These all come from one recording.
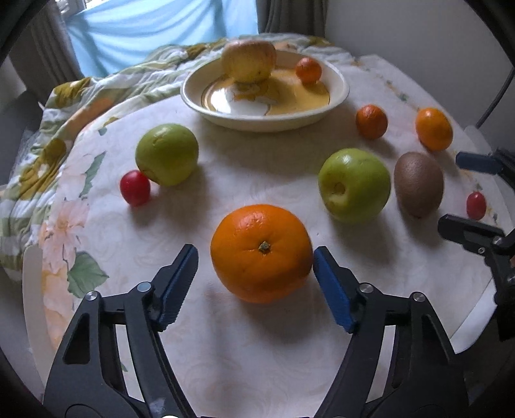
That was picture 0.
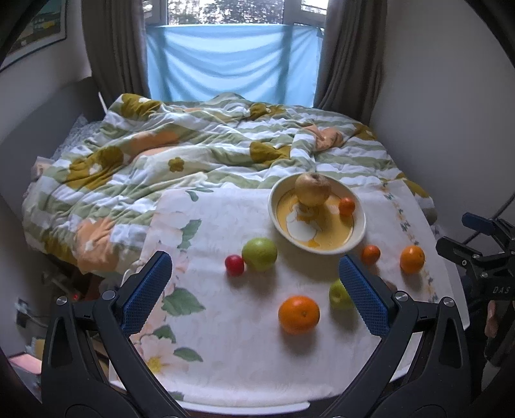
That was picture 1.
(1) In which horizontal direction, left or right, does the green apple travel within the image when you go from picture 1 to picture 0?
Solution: right
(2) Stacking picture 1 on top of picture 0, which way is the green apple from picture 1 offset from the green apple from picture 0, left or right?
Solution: left
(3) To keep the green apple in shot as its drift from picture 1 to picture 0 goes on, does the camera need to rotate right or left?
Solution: right
